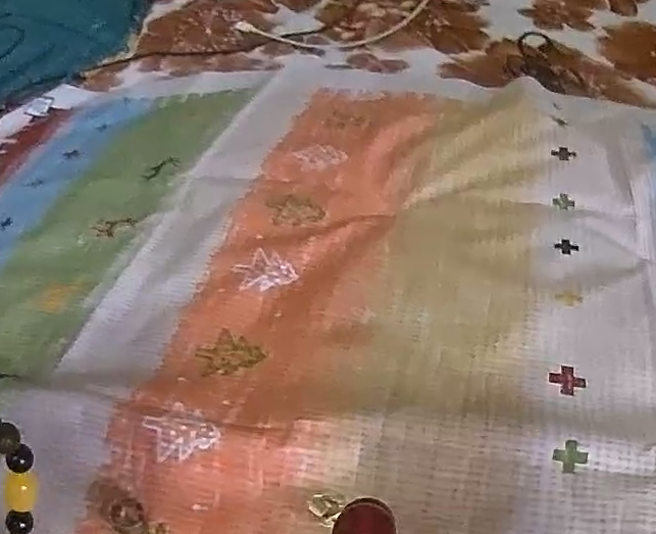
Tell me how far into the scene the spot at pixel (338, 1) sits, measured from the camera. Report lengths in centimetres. 78.1 centimetres
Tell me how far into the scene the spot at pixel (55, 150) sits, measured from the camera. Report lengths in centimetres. 61.0 centimetres
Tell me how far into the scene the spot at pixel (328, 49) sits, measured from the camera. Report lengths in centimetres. 69.4 centimetres
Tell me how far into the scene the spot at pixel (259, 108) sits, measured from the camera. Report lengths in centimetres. 58.8 centimetres
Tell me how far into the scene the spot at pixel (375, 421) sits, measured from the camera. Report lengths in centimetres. 29.2 centimetres
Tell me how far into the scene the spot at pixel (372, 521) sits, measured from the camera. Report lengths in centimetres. 12.1 centimetres
